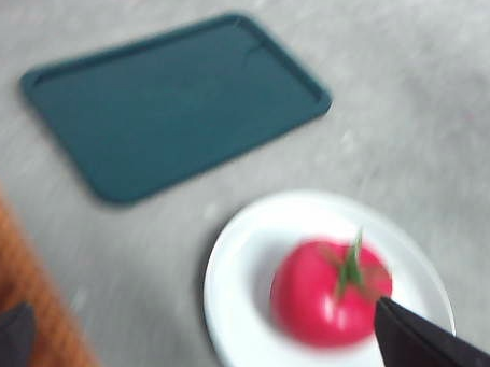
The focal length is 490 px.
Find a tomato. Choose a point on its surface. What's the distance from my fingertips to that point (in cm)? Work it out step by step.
Where the fingertips would meet: at (210, 313), depth ≈ 12.3 cm
Tomato: at (329, 284), depth ≈ 30.7 cm
Ahead = object depth − fingertip depth = 30.7 − 12.3 = 18.4 cm
Right of the fingertips ≈ 7.6 cm
Down from the fingertips ≈ 2.6 cm
Straight-line distance = √(ahead² + right² + down²) = √(18.4² + 7.6² + 2.6²) = 20.1 cm
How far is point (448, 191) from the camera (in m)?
0.465
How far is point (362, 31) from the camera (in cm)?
59.0
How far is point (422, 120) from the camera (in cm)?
51.7
